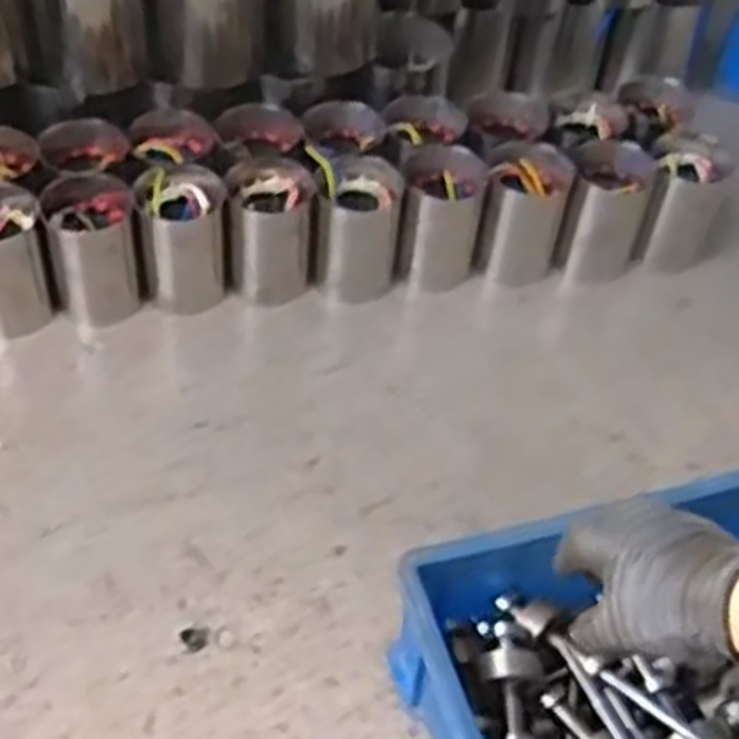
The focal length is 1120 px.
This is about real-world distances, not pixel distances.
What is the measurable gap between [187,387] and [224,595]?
25.1cm

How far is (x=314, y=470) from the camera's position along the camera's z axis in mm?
1062

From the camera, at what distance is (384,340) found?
47.57 inches

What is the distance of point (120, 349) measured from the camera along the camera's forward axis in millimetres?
1134

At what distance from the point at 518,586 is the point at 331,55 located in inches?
24.44

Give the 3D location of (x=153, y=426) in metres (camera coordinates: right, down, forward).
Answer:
(-0.209, 0.056, 1.081)

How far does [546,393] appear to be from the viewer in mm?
1182

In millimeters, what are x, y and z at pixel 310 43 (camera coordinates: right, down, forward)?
(-63, -345, 1201)

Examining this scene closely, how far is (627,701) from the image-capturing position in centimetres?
84.0

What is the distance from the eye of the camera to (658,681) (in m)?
0.84

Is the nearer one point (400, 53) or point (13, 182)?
point (13, 182)

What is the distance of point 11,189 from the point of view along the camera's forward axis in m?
1.09

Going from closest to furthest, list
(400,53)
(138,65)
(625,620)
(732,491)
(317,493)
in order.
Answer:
1. (625,620)
2. (732,491)
3. (317,493)
4. (138,65)
5. (400,53)

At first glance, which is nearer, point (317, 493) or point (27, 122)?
point (317, 493)

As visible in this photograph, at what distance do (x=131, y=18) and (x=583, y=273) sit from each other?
0.54 meters

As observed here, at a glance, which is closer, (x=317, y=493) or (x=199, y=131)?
(x=317, y=493)

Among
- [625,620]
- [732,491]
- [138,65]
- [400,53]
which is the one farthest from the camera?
[400,53]

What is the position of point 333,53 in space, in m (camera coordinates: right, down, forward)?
(-0.039, -0.336, 1.209)

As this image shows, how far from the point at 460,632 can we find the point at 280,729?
6.39 inches

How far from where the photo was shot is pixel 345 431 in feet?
3.60

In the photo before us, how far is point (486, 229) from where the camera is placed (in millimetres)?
1191

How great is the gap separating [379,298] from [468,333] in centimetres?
10.6

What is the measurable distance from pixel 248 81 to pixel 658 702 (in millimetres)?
742
